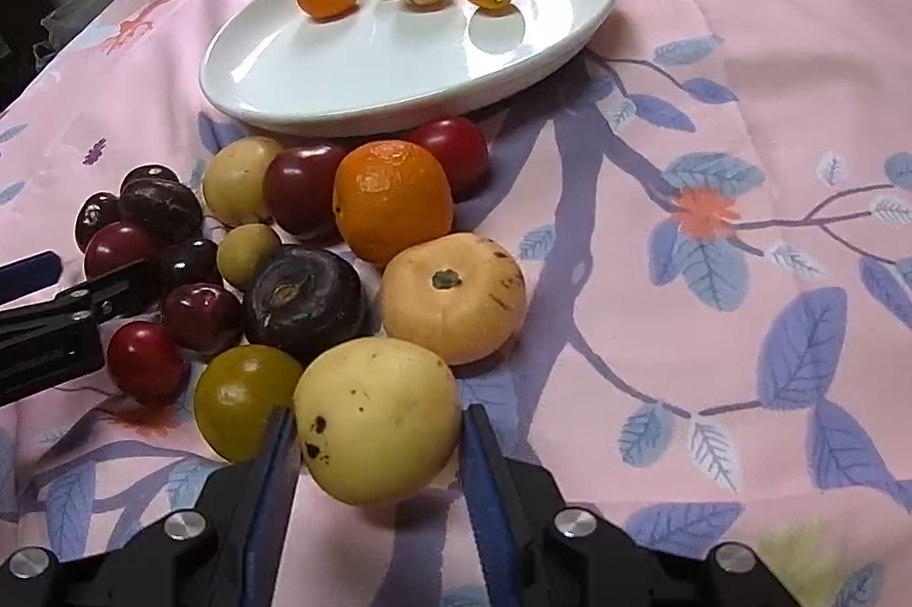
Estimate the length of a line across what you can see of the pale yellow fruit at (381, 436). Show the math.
Actual size ≈ 3.6 cm
Edge pixels: (363, 338), (394, 501)
Apparent size = √((394 − 363)² + (501 − 338)²) = 166 px
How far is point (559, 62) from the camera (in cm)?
21.9
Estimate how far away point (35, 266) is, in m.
0.246
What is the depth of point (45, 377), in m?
0.146
